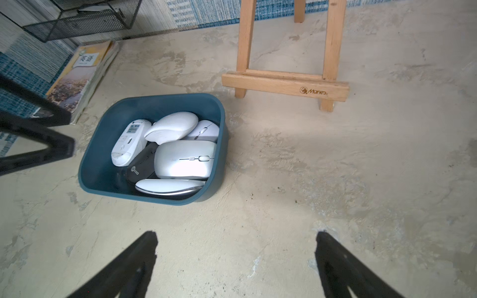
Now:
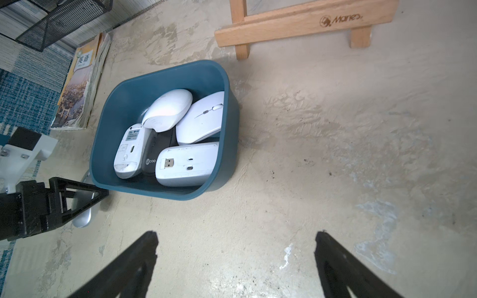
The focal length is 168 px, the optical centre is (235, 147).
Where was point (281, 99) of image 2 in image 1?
[266, 136]
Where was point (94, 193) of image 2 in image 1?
moved
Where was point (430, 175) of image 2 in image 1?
[362, 211]
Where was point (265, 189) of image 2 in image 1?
[244, 207]
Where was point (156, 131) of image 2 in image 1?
[158, 144]
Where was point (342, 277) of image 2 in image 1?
on the gripper
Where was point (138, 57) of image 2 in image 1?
[145, 71]
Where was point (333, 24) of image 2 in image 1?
[308, 93]
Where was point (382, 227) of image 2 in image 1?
hidden
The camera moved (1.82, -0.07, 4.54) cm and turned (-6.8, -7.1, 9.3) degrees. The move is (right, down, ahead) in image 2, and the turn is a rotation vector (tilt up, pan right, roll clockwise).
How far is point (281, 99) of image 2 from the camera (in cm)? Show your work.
Match in image 1: (266, 136)
Lens distortion: small
With the camera's turn undone = (266, 136) rotated by (6.8, 7.1, -9.3) degrees = (285, 108)
Shift in y = 108 - 99 = 9 px, too small to triangulate
Estimated depth: about 23.2 cm
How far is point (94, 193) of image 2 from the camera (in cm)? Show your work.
Match in image 1: it moved, so can't triangulate
Estimated depth: about 28.5 cm
